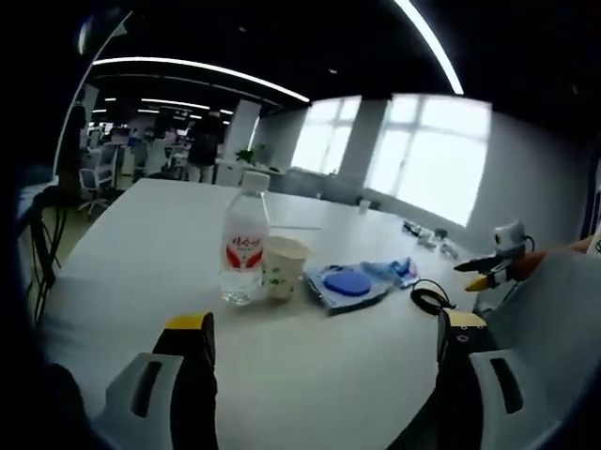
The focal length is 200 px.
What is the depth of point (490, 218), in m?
1.650
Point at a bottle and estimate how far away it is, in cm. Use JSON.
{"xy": [247, 220], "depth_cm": 21.3}
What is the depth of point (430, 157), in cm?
225.0
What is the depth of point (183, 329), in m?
0.073
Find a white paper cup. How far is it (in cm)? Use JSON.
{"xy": [280, 285], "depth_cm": 27.3}
